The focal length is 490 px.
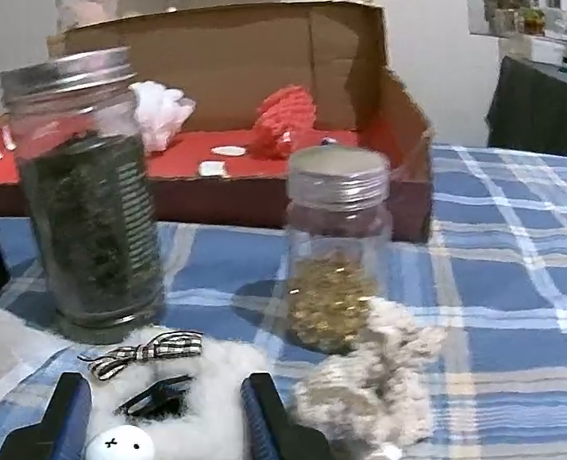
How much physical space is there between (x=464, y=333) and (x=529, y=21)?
1.252 m

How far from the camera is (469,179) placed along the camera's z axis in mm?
396

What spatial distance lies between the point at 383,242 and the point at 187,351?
10.2 cm

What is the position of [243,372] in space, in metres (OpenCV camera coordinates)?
(-0.009, 0.036, 0.120)

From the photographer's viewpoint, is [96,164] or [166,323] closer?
[96,164]

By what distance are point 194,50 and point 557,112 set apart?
77.8 centimetres

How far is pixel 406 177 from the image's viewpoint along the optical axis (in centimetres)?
27.3

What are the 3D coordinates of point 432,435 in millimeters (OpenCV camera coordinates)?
(57, 71, 162)

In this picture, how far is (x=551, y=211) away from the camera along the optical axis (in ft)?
1.128

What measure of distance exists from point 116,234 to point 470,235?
0.220m

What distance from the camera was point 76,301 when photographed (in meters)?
0.201

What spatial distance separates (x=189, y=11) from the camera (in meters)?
0.486

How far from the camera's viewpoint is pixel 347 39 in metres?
0.486

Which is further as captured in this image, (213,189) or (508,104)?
(508,104)

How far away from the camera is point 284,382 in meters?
0.187

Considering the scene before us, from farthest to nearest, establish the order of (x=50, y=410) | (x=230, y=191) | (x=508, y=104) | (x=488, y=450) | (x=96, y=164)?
1. (x=508, y=104)
2. (x=230, y=191)
3. (x=96, y=164)
4. (x=488, y=450)
5. (x=50, y=410)

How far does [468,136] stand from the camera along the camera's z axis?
1.336m

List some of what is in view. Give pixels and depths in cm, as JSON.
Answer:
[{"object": "cardboard box", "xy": [325, 74], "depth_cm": 50.5}, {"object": "white fluffy clip", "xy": [198, 431], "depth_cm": 10.4}]
